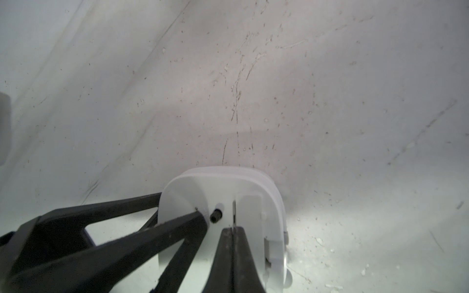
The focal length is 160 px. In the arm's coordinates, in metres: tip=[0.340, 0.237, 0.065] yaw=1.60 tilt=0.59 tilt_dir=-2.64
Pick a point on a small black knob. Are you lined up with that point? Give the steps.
Small black knob: pixel (215, 215)
Spot straight below the gripper: (248, 209)
Offset right in the picture ≈ -0.012 m
Offset up in the picture ≈ 0.008 m (as if seen from straight overhead; perspective puts the point's pixel below the landing spot)
Picture right, in the arm's axes = (cos(yaw), sin(yaw)) = (cos(1.60), sin(1.60)) = (-0.029, 1.000)
Picture up, in the arm's axes = (-sin(yaw), cos(yaw)) = (-1.000, -0.029)
Move = offset right · picture right + offset up · picture up = -0.012 · (-0.029, 1.000) + 0.008 · (-1.000, -0.029) = (-0.008, -0.012) m
Target = tip + move = (0.340, 0.237) + (-0.008, -0.012) = (0.332, 0.225) m
Distance to move = √((-0.008)² + (-0.012)²) = 0.014 m
Lined up (within 0.02 m)? 0.014 < 0.02, so yes
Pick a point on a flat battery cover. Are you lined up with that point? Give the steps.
Flat battery cover: pixel (250, 210)
Spot straight below the gripper: (248, 209)
Offset right in the picture ≈ 0.008 m
Offset up in the picture ≈ 0.012 m
Picture right, in the arm's axes = (cos(yaw), sin(yaw)) = (cos(1.60), sin(1.60)) = (-0.029, 1.000)
Picture up, in the arm's axes = (-sin(yaw), cos(yaw)) = (-1.000, -0.029)
Move = offset right · picture right + offset up · picture up = 0.008 · (-0.029, 1.000) + 0.012 · (-1.000, -0.029) = (-0.012, 0.008) m
Target = tip + move = (0.340, 0.237) + (-0.012, 0.008) = (0.328, 0.245) m
Distance to move = √((-0.012)² + 0.008²) = 0.014 m
Lined up (within 0.02 m)? 0.014 < 0.02, so yes
